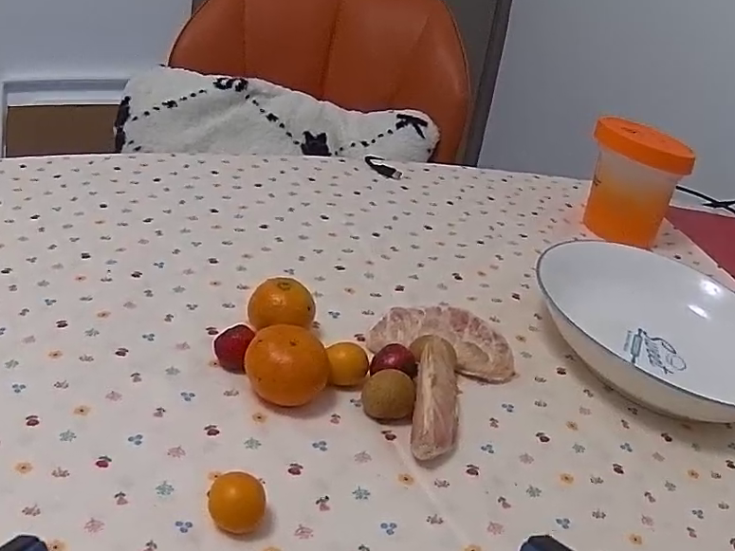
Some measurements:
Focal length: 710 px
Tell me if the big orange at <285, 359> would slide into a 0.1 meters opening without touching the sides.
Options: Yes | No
Yes
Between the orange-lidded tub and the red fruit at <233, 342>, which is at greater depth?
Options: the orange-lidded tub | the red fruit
the orange-lidded tub
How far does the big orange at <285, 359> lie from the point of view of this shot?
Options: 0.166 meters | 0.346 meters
0.346 meters
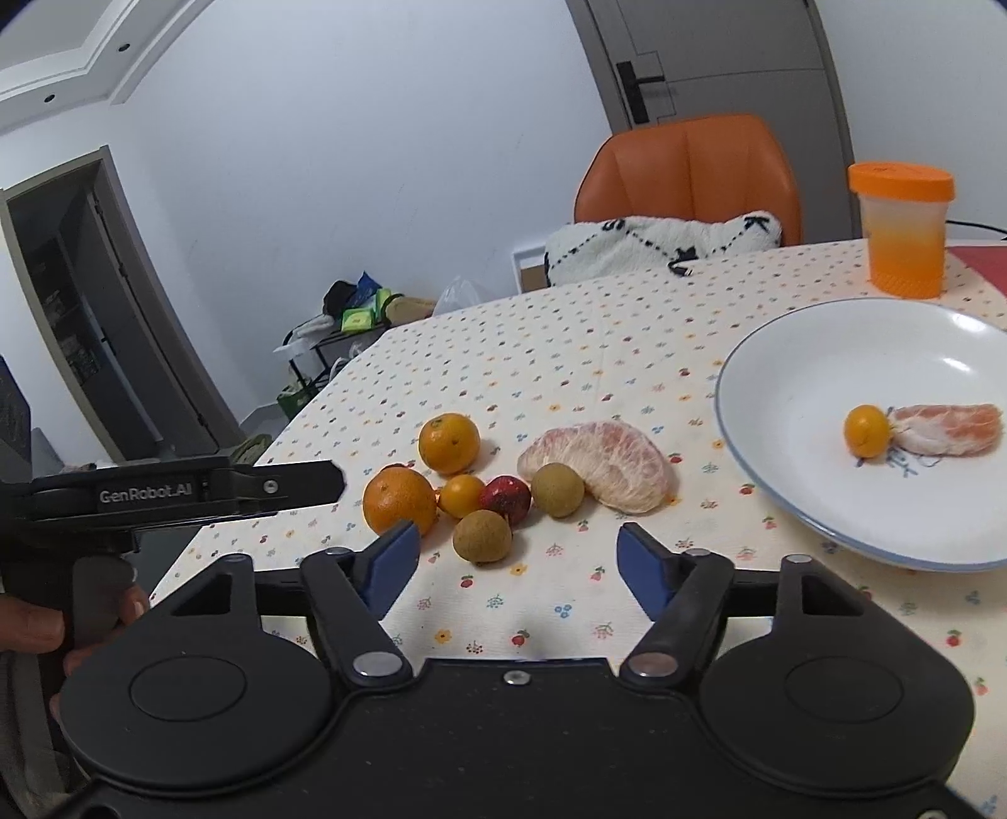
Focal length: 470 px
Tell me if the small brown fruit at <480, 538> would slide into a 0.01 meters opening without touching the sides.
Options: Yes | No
No
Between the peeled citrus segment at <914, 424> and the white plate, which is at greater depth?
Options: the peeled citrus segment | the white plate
the white plate
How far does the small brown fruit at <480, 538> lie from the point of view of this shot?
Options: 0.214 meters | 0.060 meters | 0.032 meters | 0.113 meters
0.214 meters
